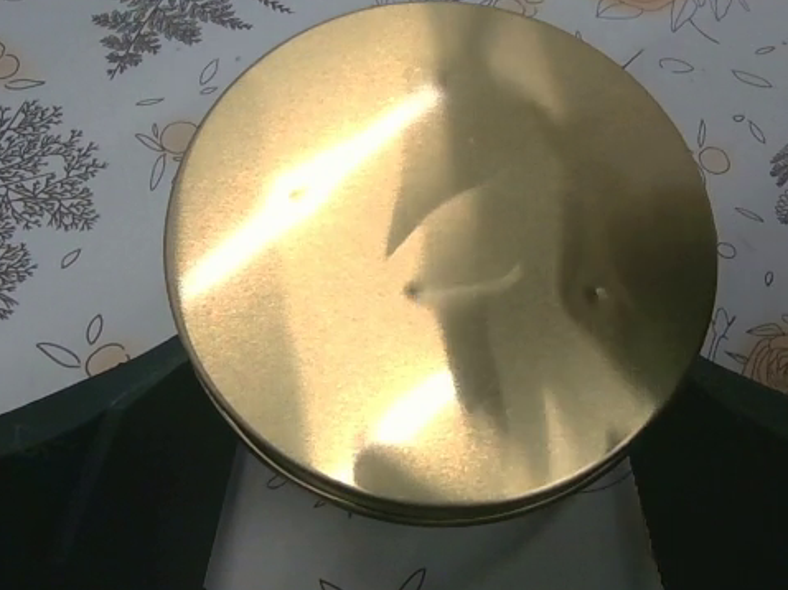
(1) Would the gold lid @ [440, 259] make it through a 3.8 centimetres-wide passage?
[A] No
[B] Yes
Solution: A
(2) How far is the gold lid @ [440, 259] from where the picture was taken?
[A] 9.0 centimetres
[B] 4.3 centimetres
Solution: A
